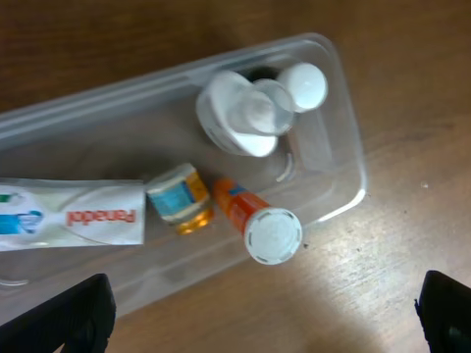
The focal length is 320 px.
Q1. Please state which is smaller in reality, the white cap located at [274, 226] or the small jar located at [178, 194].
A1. The white cap

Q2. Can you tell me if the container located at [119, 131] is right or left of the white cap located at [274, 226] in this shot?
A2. Left

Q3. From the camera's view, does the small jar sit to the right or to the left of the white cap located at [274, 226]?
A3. Left

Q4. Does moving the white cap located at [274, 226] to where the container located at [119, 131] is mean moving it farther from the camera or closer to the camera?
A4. Farther

